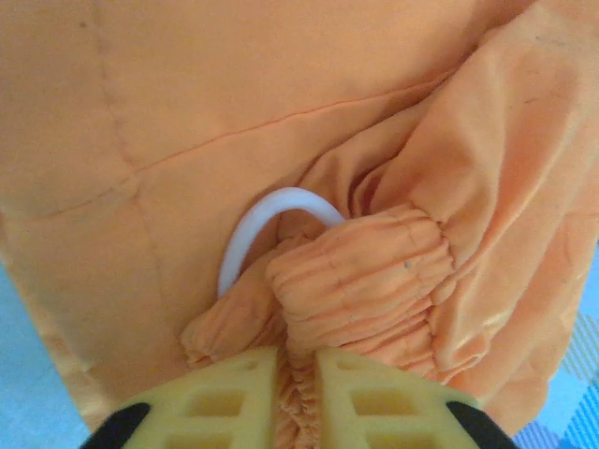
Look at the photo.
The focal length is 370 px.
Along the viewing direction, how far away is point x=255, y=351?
Roughly 0.084 metres.
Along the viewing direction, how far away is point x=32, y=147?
Roughly 0.062 metres.
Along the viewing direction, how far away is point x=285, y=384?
Roughly 0.092 metres.
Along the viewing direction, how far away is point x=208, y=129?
Roughly 0.082 metres.
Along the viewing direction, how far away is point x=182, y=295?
Roughly 0.091 metres.
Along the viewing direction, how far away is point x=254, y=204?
Roughly 0.094 metres.
